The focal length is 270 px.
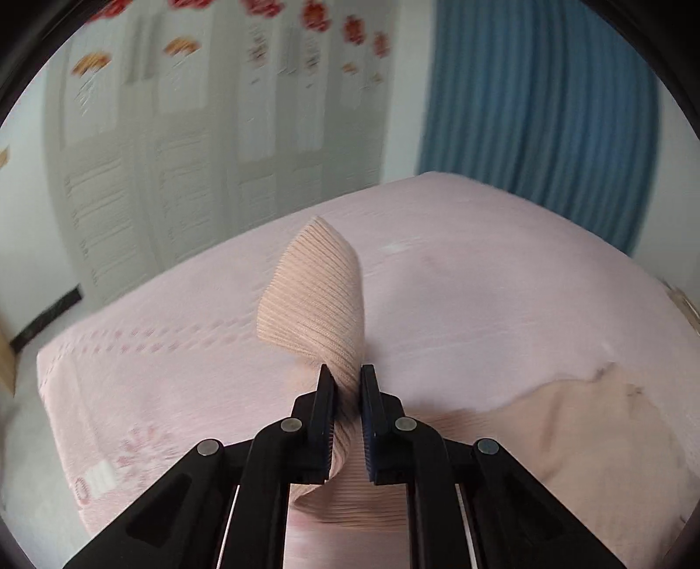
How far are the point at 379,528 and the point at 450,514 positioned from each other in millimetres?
163

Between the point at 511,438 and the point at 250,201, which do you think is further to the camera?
the point at 250,201

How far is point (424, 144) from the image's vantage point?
179.2cm

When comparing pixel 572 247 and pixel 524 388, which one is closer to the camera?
pixel 524 388

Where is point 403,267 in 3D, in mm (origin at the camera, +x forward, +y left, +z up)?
(443, -97, 61)

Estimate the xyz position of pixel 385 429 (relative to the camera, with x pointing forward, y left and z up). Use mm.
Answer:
(70, -11, -36)

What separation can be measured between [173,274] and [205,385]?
0.25 m

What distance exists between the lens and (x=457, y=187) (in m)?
1.09

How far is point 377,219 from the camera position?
1.991 feet

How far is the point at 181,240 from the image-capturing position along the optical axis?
101.7 centimetres

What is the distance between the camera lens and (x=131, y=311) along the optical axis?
0.30 metres

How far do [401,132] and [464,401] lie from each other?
231.9cm

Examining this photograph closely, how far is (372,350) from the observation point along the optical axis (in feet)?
0.96

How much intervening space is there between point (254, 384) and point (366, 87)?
209.9 cm

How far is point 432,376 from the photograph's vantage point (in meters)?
0.27

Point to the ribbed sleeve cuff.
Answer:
[315, 301]

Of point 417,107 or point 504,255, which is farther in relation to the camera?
point 417,107

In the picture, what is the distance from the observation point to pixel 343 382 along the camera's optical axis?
0.11m
